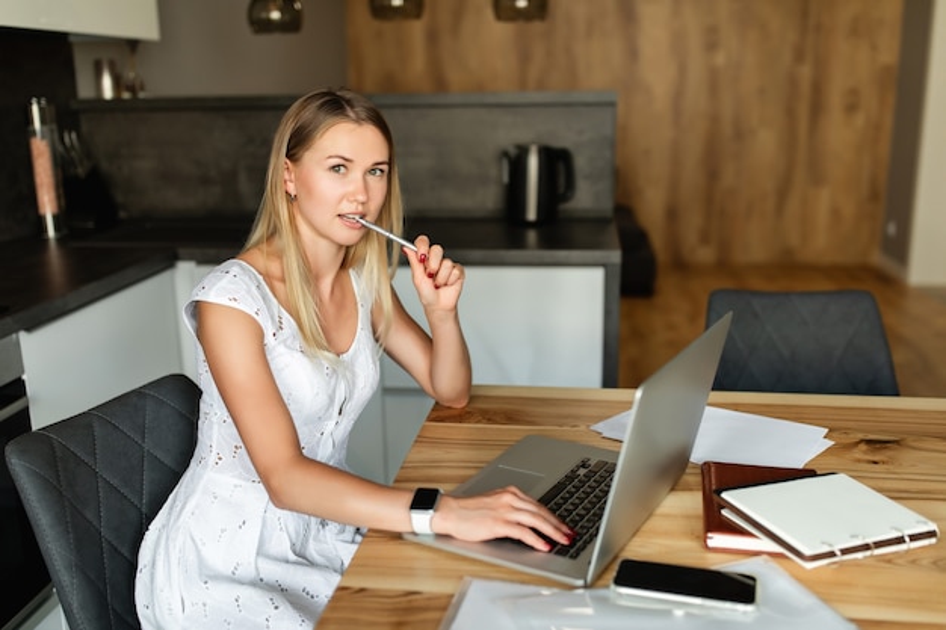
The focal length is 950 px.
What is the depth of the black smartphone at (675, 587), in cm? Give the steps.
Edge pixels: (613, 575), (757, 593)
True size across the view ≈ 14.3 cm
Size in the image = √((757 - 613)² + (593 - 575)²) = 145 px
Depth = focal length × true size / size in the image = 950 × 14.3 / 145 = 93.7 cm
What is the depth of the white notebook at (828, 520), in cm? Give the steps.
Edge pixels: (718, 492), (938, 536)
True size across the view ≈ 25.3 cm
Size in the image = √((938 - 718)² + (536 - 492)²) = 224 px
Depth = focal length × true size / size in the image = 950 × 25.3 / 224 = 107.3 cm
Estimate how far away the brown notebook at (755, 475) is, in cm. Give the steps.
Edge pixels: (701, 473), (815, 473)
True size across the view ≈ 13.8 cm
Size in the image = 815 - 701 = 114 px
Depth = focal length × true size / size in the image = 950 × 13.8 / 114 = 115.0 cm
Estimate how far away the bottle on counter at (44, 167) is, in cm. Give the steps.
Edge pixels: (39, 97), (53, 238)
True size across the view ≈ 40.4 cm
Size in the image = √((53 - 39)² + (238 - 97)²) = 142 px
Depth = focal length × true size / size in the image = 950 × 40.4 / 142 = 270.3 cm
